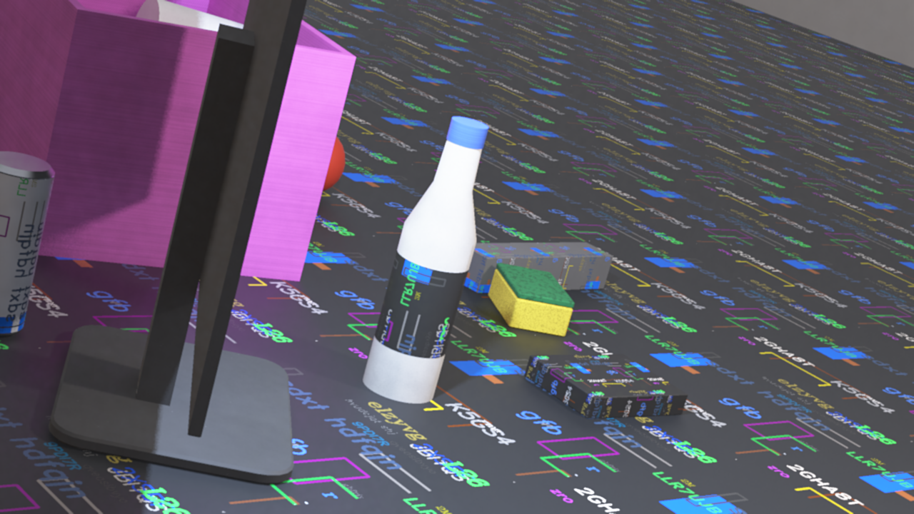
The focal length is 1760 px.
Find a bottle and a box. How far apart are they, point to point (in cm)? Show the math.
Bottle: at (428, 275), depth ≈ 139.7 cm
Box: at (543, 257), depth ≈ 181.9 cm
Offset in the image plane ≈ 11.3 cm
Depth offset = 181.9 - 139.7 = 42.2 cm
Distance = √(offset in the image plane² + depth offset²) = √(11.3² + 42.2²) = 43.7 cm
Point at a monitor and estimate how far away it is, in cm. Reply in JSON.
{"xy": [211, 255], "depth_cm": 118.1}
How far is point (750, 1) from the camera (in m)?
5.408
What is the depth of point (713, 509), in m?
1.383
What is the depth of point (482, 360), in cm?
157.8
